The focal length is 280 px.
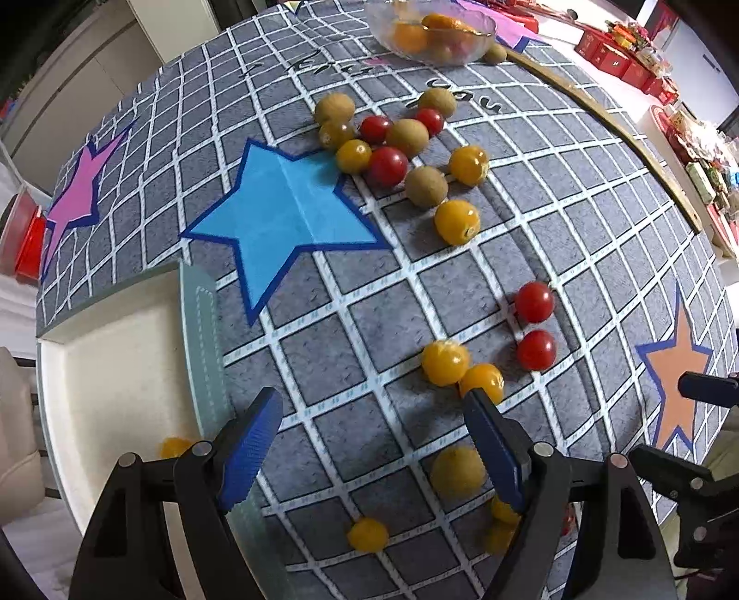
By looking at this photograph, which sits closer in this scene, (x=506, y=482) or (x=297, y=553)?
(x=506, y=482)

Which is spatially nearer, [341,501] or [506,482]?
[506,482]

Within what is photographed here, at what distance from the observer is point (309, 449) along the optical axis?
131mm

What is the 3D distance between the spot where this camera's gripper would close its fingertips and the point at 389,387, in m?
0.01

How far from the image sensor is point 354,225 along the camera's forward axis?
0.15m

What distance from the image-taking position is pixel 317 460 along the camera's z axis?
13.0 cm

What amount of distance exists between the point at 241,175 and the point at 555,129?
0.26 m

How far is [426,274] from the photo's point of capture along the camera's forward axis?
5.76 inches

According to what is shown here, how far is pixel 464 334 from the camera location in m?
0.14

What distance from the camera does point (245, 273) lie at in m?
0.15

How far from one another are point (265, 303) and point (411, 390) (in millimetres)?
88

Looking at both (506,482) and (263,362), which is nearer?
(506,482)

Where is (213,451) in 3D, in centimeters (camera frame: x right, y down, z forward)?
(-4.7, 4.0, 6.7)

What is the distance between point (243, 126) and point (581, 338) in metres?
0.28

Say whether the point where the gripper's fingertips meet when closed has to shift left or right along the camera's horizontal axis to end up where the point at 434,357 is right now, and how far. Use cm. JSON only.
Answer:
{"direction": "right", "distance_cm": 2.8}

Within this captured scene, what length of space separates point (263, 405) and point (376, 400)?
0.06m

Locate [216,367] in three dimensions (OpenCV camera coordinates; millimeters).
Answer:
(-79, 27, 128)

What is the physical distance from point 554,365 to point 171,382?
22.3 centimetres

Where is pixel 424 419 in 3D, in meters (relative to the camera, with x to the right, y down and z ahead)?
(0.026, 0.052, 0.132)

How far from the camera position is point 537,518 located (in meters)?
0.04

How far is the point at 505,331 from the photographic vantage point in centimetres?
13.9

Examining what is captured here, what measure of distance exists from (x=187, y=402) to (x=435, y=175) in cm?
18.7

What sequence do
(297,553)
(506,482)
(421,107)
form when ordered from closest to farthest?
(506,482), (297,553), (421,107)

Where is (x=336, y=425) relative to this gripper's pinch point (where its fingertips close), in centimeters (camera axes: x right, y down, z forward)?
(-1.8, 2.0, 0.3)

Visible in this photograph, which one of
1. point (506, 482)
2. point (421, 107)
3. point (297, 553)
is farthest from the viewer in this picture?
point (421, 107)

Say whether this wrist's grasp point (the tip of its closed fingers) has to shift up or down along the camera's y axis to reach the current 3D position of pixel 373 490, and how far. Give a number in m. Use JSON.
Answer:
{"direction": "down", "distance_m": 0.055}

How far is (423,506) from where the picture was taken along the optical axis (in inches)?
4.85
